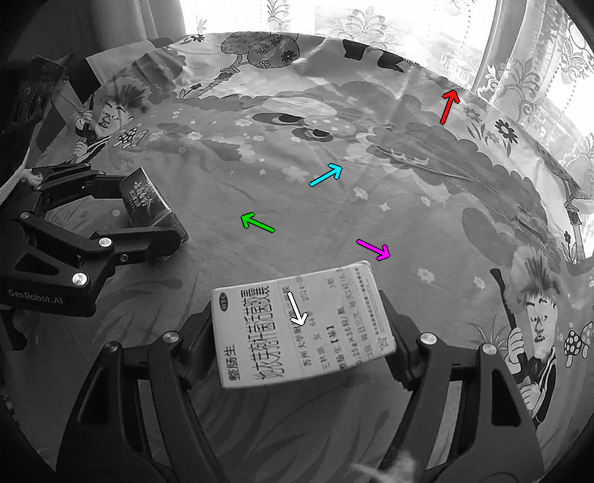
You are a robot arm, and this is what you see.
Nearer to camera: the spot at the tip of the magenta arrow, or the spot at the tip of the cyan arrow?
spot at the tip of the magenta arrow
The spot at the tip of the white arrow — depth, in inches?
3.1
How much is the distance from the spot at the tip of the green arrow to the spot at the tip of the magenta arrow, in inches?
3.9
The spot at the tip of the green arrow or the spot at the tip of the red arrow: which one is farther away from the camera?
spot at the tip of the red arrow
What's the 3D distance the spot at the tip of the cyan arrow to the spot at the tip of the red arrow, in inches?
9.5
